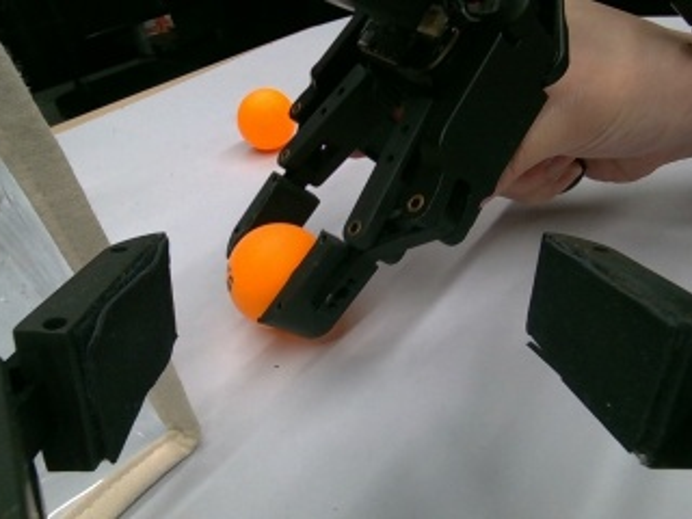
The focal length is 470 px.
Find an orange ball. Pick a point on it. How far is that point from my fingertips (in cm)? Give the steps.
Where the fingertips would meet: pixel (361, 268), depth ≈ 11.2 cm
Orange ball: pixel (271, 251), depth ≈ 16.8 cm
Forward = object depth - fingertip depth = 16.8 - 11.2 = 5.6 cm
Right of the fingertips ≈ -2.7 cm
Down from the fingertips ≈ -0.5 cm
Distance = sqrt(forward^2 + right^2 + down^2) = sqrt(5.6^2 + (-2.7)^2 + (-0.5)^2) = 6.2 cm
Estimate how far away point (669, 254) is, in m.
0.202
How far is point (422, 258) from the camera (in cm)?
21.8
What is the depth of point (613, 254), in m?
0.084
